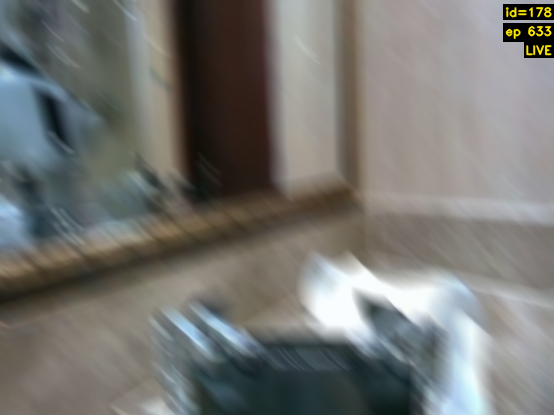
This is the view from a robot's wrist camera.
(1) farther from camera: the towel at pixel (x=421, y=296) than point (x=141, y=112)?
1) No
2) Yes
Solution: 1
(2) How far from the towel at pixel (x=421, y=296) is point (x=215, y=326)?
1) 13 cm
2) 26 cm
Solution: 2
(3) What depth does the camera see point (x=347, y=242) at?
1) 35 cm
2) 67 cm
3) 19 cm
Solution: 2
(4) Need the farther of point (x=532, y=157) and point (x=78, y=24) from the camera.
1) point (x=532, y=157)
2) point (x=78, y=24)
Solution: 2
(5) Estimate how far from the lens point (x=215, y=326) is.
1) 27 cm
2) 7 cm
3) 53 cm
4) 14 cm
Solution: 4
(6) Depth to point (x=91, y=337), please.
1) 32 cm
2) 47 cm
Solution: 1
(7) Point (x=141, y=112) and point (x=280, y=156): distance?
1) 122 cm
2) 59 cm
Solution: 1
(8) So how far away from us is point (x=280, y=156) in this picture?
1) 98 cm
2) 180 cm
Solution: 1
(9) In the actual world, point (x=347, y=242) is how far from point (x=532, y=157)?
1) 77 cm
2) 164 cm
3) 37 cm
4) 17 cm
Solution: 3
